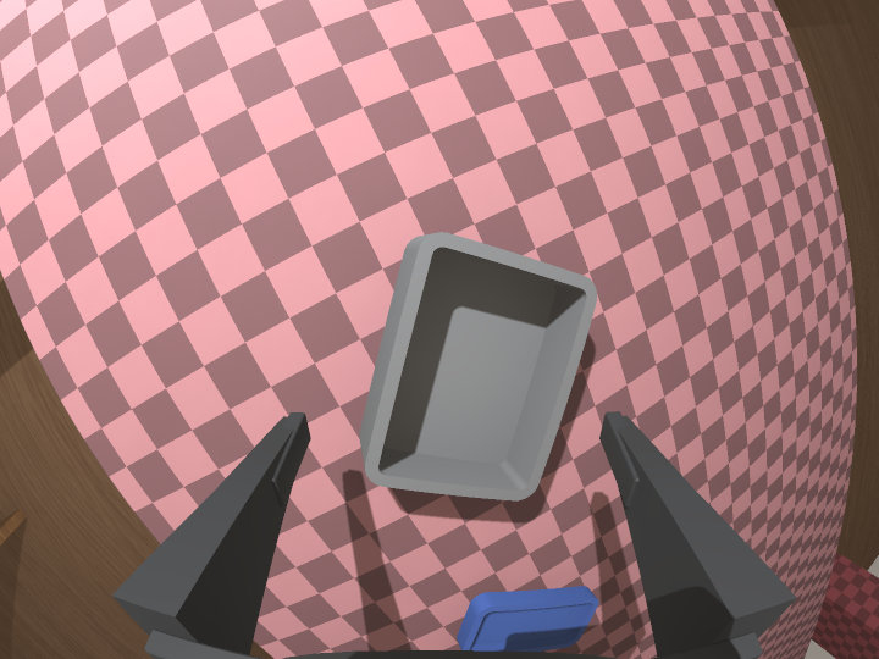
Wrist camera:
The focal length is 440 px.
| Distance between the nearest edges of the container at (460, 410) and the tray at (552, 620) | 0.083 m |
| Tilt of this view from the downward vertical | 17 deg |
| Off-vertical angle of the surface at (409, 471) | 0 deg |
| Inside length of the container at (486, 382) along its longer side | 0.087 m |
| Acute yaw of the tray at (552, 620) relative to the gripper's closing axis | 14 deg |
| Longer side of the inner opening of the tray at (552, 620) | 0.075 m |
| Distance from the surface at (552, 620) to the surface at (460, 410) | 0.167 m |
